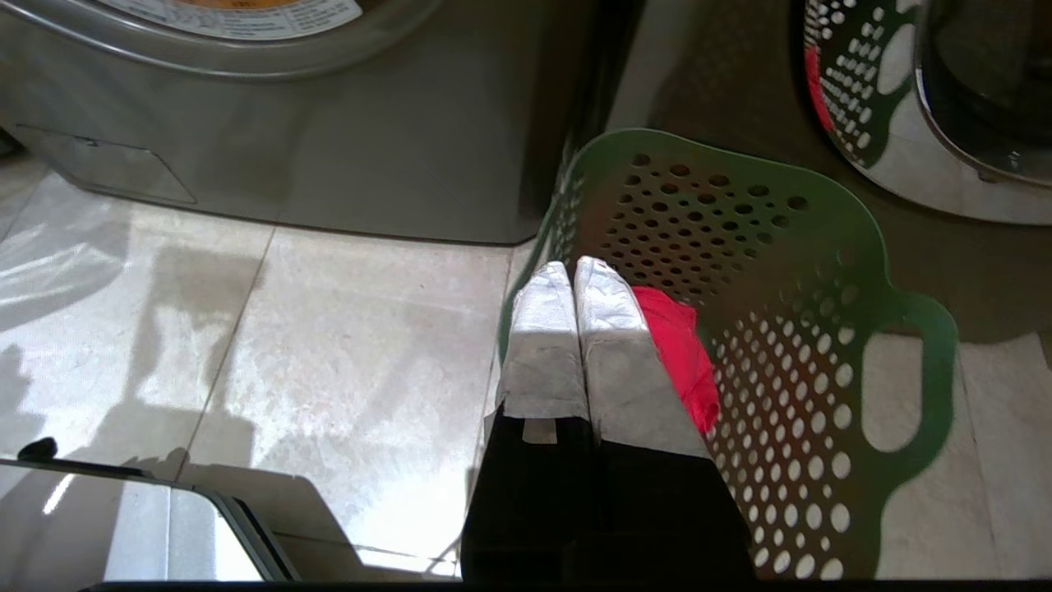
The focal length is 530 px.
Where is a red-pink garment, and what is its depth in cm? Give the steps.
Location: (679, 353)
Edge pixels: (659, 289), (714, 424)
Size in the image = sqrt((714 - 659)^2 + (424 - 289)^2) = 146 px
Actual size ≈ 18.7 cm
Distance = focal length * actual size / size in the image = 530 * 18.7 / 146 = 67.9 cm
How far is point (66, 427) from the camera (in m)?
0.628
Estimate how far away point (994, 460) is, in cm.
75.8
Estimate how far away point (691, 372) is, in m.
0.708
